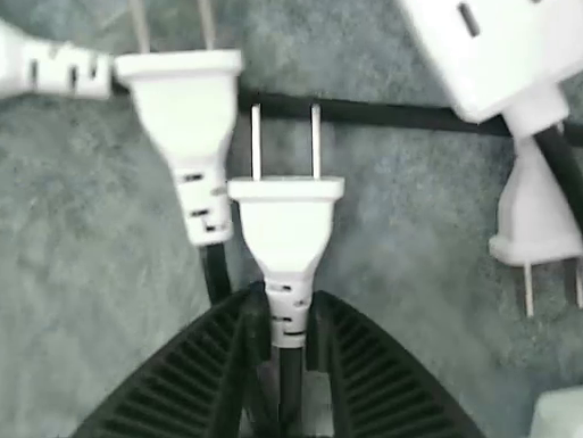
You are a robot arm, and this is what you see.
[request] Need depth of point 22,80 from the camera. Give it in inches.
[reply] 4.2 in
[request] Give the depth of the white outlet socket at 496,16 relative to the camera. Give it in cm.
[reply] 9.7 cm
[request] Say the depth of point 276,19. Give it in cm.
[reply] 11.9 cm
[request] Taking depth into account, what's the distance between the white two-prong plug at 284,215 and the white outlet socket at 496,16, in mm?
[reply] 57 mm
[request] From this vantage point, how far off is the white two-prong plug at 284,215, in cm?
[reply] 10.8 cm
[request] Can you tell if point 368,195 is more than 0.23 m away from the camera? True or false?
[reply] False
